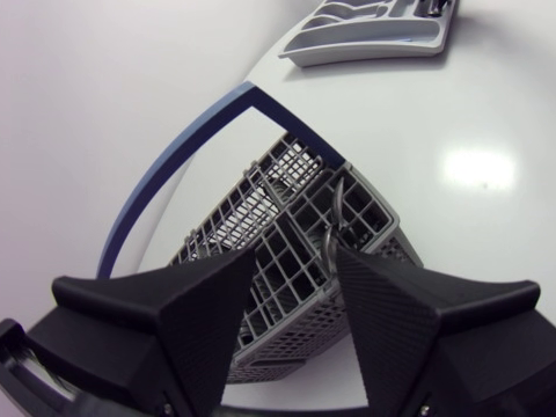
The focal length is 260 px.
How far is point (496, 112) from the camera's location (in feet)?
0.699

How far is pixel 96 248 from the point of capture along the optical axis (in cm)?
55.9

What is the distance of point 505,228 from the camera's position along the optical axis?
175 mm

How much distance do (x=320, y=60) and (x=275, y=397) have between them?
576 millimetres

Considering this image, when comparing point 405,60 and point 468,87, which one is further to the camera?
point 405,60

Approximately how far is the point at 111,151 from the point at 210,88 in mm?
327

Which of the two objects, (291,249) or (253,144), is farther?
(253,144)

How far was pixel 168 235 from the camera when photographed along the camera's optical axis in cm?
58.0

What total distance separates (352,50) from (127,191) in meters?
0.605

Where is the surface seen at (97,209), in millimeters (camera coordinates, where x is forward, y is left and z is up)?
(549, 454, -10)

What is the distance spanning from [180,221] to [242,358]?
1.497 ft

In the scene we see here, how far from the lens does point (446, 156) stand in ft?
0.800

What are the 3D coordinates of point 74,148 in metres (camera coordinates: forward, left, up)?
(0.478, 0.490, 0.129)

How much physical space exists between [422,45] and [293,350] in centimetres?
41.4

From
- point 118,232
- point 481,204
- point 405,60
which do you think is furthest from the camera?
point 405,60

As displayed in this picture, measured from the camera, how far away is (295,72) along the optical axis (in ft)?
1.763

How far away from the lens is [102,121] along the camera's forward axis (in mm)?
511

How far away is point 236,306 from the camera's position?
0.321ft

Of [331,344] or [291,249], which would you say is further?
[331,344]

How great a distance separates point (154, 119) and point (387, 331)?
0.695 meters

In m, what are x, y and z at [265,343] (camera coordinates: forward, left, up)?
(0.161, 0.009, -0.092)

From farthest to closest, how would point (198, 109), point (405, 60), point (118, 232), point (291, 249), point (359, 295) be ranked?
point (198, 109), point (405, 60), point (291, 249), point (118, 232), point (359, 295)

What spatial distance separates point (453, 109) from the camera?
0.256m
